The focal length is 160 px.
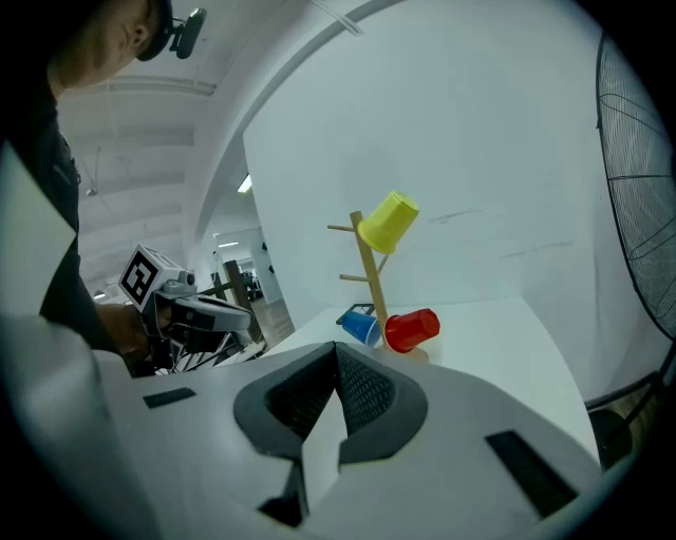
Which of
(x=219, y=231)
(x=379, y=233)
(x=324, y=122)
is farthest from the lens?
(x=219, y=231)

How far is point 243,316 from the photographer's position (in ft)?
0.618

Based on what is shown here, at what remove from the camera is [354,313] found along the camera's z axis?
0.348m

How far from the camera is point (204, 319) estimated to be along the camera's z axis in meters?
0.156

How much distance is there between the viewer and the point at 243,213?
13.391 feet

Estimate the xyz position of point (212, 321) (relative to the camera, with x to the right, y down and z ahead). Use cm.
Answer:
(-15.2, 6.5, 16.2)

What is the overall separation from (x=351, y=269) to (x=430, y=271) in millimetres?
318

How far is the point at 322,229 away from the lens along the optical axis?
0.715 meters

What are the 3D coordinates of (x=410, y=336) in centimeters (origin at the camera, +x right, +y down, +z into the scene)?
(12.0, 11.3, 23.6)

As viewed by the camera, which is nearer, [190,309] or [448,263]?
[190,309]

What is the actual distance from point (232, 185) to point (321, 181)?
3744 mm

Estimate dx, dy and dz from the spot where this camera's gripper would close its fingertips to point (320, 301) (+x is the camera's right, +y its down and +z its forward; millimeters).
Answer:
(-83, 126, 746)

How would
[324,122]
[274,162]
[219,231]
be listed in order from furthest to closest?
[219,231] → [274,162] → [324,122]

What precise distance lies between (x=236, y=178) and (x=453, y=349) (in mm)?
4222

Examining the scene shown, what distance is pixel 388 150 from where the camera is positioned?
1.507 feet

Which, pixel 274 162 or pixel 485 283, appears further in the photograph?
pixel 274 162

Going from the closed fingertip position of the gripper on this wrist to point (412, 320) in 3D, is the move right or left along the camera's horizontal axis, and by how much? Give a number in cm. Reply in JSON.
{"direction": "right", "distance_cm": 12.9}

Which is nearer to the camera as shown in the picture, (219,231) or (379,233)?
(379,233)

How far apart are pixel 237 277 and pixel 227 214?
306.0cm

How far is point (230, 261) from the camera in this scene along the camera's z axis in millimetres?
1843

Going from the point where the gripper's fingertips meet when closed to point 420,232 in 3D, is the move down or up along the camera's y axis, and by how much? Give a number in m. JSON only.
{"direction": "up", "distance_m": 0.171}

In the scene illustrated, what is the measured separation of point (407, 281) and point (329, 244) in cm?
36.9

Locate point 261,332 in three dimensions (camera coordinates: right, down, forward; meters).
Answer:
(-1.066, 0.912, 2.039)

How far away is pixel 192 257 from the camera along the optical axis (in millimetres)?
3293

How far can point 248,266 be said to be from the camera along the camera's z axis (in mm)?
4461

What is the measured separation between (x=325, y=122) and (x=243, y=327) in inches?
31.32

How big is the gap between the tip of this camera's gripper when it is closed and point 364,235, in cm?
17.1
